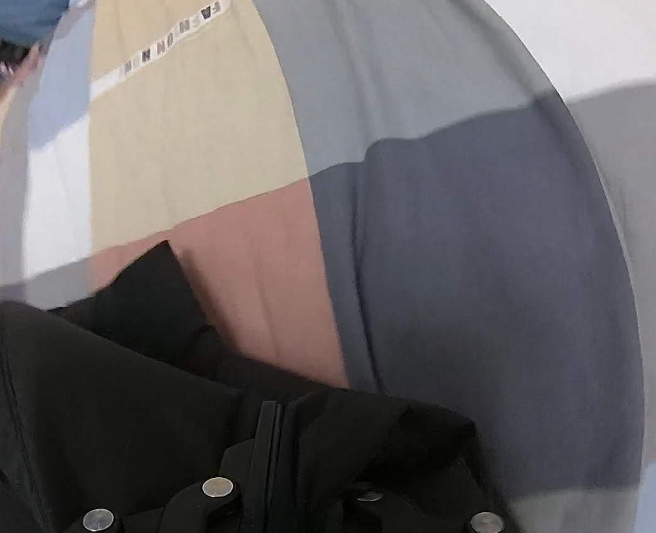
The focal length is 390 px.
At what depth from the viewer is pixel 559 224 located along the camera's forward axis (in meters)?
0.15

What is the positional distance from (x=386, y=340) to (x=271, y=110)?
169 millimetres

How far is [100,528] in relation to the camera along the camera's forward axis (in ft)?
0.17

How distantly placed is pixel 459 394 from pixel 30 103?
0.69 m

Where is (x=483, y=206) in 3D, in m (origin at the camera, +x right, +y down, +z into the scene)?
(0.071, -0.029, 0.166)

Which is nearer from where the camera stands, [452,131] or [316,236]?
[452,131]

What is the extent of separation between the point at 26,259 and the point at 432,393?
484 millimetres

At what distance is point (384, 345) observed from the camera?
18.0 cm

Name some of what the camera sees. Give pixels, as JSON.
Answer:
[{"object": "black garment", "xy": [46, 398]}]

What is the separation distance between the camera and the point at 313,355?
200 millimetres

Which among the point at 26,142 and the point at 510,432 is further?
the point at 26,142

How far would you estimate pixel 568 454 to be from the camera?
0.415ft

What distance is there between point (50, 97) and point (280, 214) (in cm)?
46.5

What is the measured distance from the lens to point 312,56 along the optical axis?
0.766 ft

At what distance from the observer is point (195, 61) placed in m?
0.29

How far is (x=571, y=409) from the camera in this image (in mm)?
132

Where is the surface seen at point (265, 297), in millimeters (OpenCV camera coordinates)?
(-36, 18, 220)

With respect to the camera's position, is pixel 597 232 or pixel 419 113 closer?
pixel 597 232
